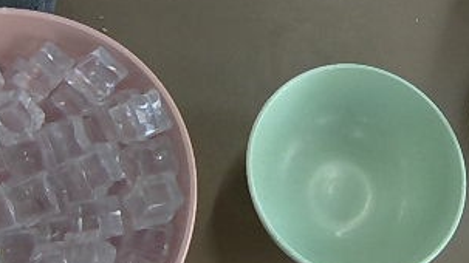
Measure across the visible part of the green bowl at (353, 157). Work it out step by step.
Actual size ≈ 13.3 cm
Opposite edges: (255, 207), (456, 140)
Size in the image = √((456 − 255)² + (207 − 140)²) = 212 px
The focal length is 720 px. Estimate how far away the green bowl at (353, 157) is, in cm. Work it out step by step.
Depth = focal length × actual size ÷ size in the image = 720 × 13.3 ÷ 212 = 45.2 cm
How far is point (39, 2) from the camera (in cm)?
46.7
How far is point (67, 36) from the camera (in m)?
0.38
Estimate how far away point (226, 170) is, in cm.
46.5
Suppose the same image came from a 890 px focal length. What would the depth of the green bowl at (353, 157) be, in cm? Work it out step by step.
Depth = focal length × actual size ÷ size in the image = 890 × 13.3 ÷ 212 = 55.8 cm
